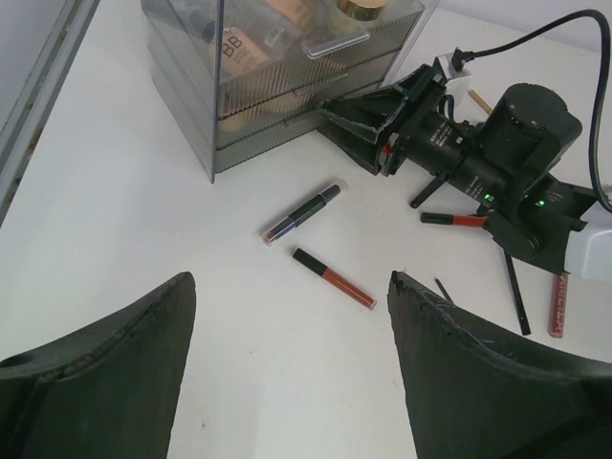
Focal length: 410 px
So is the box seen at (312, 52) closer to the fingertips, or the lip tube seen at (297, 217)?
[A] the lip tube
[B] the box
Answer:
B
